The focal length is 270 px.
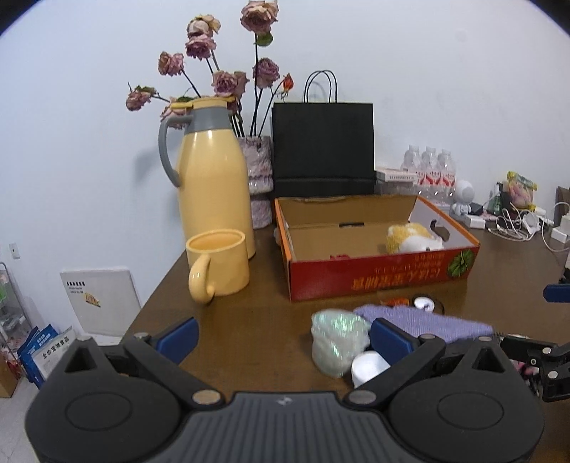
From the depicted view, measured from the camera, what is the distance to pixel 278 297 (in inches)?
15.14

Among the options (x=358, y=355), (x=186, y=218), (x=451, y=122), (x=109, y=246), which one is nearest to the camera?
(x=358, y=355)

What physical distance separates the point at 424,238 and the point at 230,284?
0.319 metres

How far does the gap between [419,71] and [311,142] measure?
463 mm

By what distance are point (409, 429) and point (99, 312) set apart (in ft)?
4.037

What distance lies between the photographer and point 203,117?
0.398 m

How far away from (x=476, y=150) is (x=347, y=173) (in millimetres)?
537

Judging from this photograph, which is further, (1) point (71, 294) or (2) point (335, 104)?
(1) point (71, 294)

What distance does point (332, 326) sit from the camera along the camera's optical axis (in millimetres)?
238

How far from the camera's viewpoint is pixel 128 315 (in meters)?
0.929

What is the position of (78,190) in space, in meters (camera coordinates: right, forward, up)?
(-0.760, 0.727, 0.244)

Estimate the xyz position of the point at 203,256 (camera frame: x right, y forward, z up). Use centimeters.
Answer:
(-11.4, 35.5, 0.1)

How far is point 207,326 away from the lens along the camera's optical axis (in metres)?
0.327

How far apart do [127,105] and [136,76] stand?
0.247 m

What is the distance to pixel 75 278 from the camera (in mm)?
861

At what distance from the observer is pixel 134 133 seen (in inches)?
26.25

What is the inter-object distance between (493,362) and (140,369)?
0.409 ft

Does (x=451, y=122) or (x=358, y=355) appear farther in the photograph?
(x=451, y=122)

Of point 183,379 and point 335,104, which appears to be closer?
point 183,379

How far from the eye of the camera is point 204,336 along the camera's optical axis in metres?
0.309

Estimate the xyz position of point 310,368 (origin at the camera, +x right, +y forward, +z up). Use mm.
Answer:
(25, 257, -115)

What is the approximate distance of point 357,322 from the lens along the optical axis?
0.247m

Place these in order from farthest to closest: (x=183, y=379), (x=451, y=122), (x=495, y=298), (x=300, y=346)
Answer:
(x=451, y=122) → (x=495, y=298) → (x=300, y=346) → (x=183, y=379)
